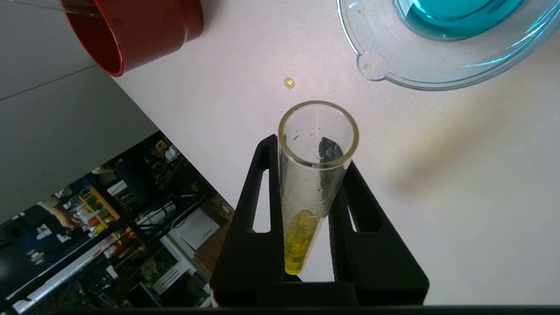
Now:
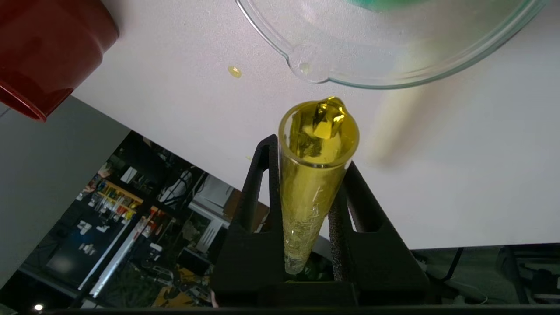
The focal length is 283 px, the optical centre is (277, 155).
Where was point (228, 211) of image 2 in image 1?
[200, 255]
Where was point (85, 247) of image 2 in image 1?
[34, 254]
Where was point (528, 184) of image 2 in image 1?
[520, 229]
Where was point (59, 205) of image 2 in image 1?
[48, 187]
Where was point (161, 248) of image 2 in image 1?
[116, 276]
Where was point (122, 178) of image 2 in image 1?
[108, 190]
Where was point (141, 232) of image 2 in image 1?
[103, 251]
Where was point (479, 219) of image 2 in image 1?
[470, 270]
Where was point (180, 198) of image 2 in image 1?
[157, 227]
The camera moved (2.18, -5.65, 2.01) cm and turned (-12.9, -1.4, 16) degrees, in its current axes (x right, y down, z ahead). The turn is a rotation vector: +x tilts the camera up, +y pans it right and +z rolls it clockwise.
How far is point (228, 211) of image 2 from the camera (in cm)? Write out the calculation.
Same point in image 1: (200, 255)
Lens distortion: small
Corrected for the turn = (200, 255) rotated by (12.9, 1.4, -16) degrees = (232, 203)
Parallax in y = 203 − 211 = -8 px, too small to triangulate
Depth by eye ≈ 246.1 cm
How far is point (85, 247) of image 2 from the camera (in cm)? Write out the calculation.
Same point in image 1: (34, 254)
Lens distortion: small
Corrected for the turn = (34, 254) rotated by (12.9, 1.4, -16) degrees = (87, 242)
Parallax in y = 242 − 247 = -5 px, too small to triangulate
Depth by eye ≈ 350.2 cm
